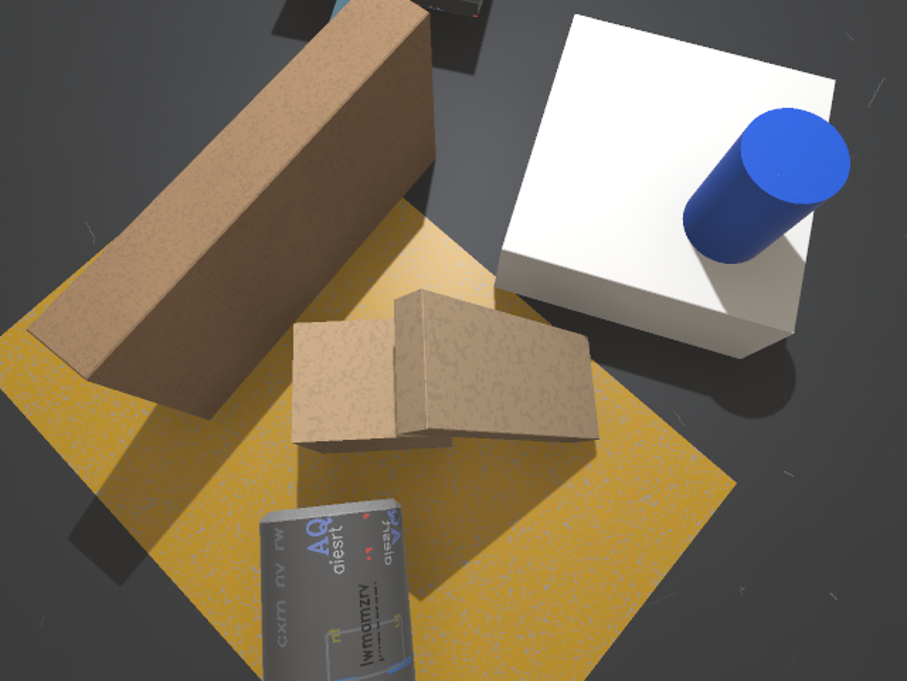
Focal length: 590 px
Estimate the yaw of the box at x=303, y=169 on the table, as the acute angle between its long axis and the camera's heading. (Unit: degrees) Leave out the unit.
36
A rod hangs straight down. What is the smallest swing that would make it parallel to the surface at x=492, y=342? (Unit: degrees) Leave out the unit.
45
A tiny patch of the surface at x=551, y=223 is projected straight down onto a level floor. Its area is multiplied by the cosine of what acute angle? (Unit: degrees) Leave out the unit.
0
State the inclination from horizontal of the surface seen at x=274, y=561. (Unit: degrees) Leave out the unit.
40
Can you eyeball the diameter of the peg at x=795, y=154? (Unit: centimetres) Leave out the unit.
5
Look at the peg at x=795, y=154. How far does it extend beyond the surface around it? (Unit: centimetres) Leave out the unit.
7
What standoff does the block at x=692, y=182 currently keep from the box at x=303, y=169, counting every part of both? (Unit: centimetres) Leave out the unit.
7
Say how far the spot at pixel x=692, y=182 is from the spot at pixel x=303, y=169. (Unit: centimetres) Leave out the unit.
22
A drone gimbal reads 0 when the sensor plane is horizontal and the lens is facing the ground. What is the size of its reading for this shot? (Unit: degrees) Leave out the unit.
15
